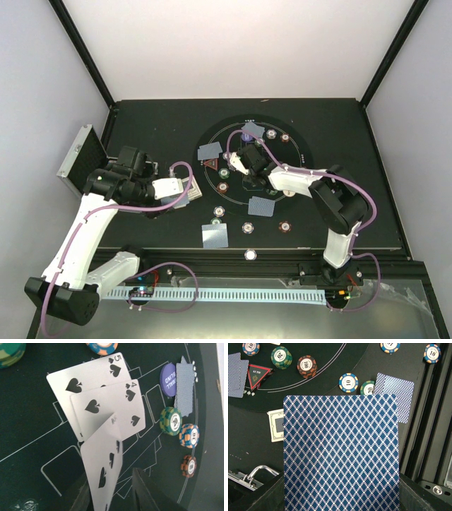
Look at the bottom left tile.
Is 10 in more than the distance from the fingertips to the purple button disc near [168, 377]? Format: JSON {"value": true}
